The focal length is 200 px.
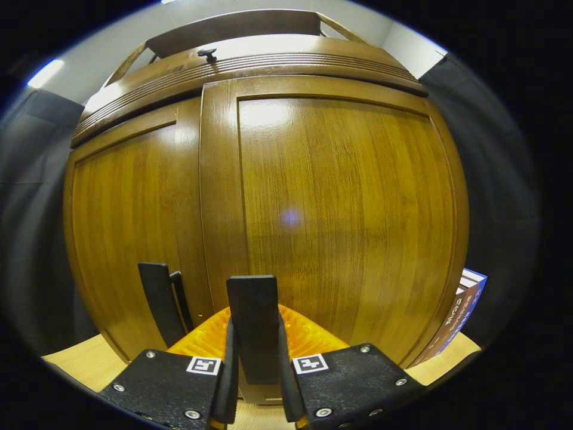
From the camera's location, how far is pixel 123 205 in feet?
0.504

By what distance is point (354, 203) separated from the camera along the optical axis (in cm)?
15.9

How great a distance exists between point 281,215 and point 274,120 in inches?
3.82

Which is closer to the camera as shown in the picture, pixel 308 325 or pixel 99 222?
pixel 308 325

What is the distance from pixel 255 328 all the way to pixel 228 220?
0.312 ft

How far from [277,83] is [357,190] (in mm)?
144

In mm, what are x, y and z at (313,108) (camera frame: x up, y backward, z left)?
(114, -157, -31)

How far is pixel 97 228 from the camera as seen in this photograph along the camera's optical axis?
151mm

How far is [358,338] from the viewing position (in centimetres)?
16.1

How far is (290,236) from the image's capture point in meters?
0.155

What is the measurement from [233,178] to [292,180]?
48 millimetres

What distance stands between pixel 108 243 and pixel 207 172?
166 millimetres

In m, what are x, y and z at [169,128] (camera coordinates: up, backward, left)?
(0.108, -0.156, 0.119)

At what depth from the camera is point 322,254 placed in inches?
6.18

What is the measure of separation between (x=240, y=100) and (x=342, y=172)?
0.125 m

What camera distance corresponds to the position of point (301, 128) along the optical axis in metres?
0.156

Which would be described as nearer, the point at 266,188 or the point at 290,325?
the point at 290,325

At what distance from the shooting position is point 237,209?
0.148m

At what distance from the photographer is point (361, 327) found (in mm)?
161

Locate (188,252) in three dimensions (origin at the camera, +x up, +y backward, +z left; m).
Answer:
(-0.039, -0.151, 0.086)
